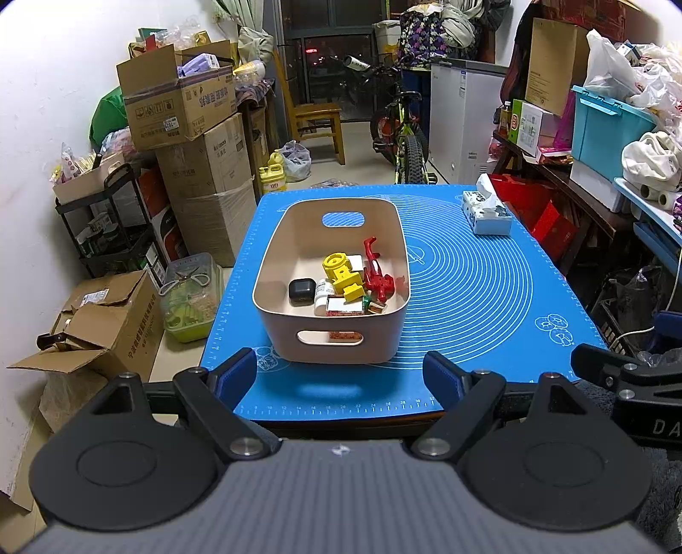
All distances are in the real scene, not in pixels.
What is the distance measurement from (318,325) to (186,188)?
3.526ft

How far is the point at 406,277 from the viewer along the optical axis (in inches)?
16.60

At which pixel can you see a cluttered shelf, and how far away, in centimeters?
(597, 140), 71.8 centimeters

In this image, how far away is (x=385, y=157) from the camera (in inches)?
86.98

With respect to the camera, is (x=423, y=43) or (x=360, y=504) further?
(x=423, y=43)

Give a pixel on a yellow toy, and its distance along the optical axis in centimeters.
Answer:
(341, 272), 50.8 centimeters

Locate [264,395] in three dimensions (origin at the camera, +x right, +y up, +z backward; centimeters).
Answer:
(-10.7, -16.2, -41.3)

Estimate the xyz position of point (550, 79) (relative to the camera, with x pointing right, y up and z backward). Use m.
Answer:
(0.857, 0.820, -0.900)

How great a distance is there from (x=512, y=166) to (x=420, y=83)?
1.108 meters

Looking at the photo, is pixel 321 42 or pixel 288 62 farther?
pixel 321 42

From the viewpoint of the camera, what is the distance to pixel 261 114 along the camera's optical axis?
1.747 metres

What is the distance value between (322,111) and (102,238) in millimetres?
1662

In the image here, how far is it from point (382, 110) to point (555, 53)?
125.6 cm

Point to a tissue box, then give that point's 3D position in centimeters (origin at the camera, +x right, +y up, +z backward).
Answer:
[485,211], at (32.5, 15.3, -65.6)

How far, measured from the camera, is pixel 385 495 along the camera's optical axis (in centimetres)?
4.6

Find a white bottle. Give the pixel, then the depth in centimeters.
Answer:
(322, 293), 51.2 centimeters

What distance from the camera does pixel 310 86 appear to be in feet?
9.632

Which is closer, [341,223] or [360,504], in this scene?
[360,504]

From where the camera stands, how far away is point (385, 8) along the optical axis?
7.681 feet

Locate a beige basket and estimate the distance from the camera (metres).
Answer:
(272, 272), 0.490 metres

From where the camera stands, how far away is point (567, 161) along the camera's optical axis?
3.151ft

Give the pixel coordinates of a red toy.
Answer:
(377, 272)

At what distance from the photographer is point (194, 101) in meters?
0.903
